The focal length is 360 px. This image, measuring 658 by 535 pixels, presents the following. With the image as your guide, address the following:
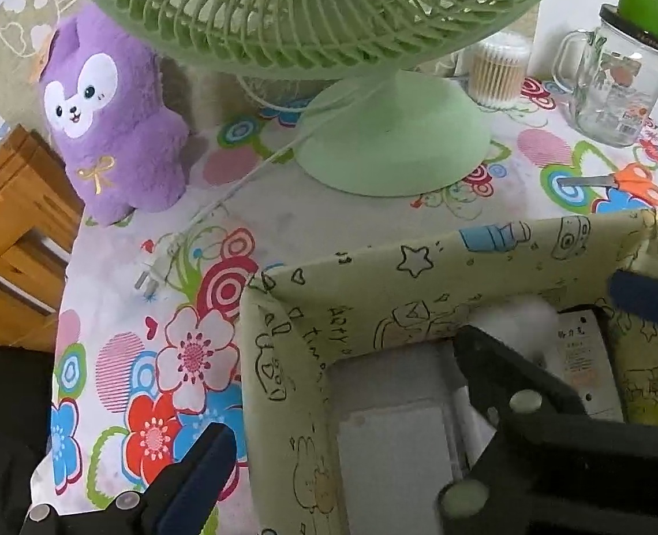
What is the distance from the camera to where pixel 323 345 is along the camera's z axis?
168 millimetres

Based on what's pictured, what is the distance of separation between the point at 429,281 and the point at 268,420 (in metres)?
0.077

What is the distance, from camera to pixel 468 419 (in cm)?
14.2

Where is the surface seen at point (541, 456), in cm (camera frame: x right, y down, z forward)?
(3.9, 3.4, 5.0)

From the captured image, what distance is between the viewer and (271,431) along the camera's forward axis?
10.5 centimetres

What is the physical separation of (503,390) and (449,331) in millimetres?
94

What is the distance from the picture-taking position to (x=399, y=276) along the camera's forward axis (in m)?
0.127

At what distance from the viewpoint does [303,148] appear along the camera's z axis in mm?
296

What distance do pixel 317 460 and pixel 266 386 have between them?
4.6 cm

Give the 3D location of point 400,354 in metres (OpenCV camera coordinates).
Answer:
(0.039, 0.048, 0.188)

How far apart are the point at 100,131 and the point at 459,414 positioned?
323 mm

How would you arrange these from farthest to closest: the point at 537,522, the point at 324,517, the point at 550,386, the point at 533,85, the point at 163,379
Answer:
the point at 533,85
the point at 163,379
the point at 324,517
the point at 550,386
the point at 537,522

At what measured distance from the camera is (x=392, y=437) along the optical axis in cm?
14.3

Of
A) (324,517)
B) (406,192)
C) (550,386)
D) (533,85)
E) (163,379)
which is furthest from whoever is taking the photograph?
(533,85)

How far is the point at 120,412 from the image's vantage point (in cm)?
21.7

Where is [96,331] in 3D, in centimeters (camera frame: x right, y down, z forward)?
(-20.5, 4.5, 25.9)

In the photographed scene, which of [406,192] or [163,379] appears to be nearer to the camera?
[163,379]

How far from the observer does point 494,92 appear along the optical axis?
0.293 meters

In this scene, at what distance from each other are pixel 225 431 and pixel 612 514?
10.8 cm

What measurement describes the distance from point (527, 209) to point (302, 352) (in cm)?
20.1

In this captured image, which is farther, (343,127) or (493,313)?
(343,127)

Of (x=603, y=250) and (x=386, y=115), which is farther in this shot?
(x=386, y=115)

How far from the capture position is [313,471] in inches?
4.81
